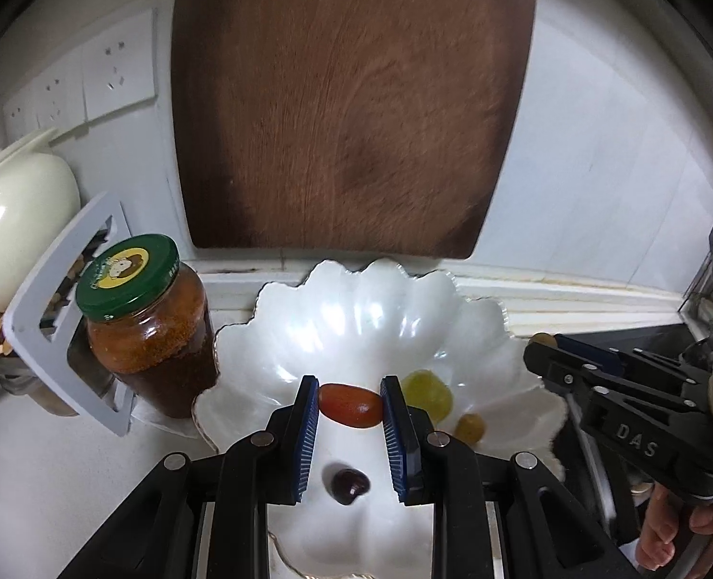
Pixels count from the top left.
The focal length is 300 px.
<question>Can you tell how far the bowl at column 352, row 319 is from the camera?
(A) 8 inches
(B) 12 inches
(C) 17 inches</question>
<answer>(B) 12 inches</answer>
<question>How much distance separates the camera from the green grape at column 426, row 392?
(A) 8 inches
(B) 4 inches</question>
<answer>(A) 8 inches</answer>
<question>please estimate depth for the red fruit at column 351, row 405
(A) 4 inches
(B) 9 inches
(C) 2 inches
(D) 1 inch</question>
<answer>(A) 4 inches</answer>
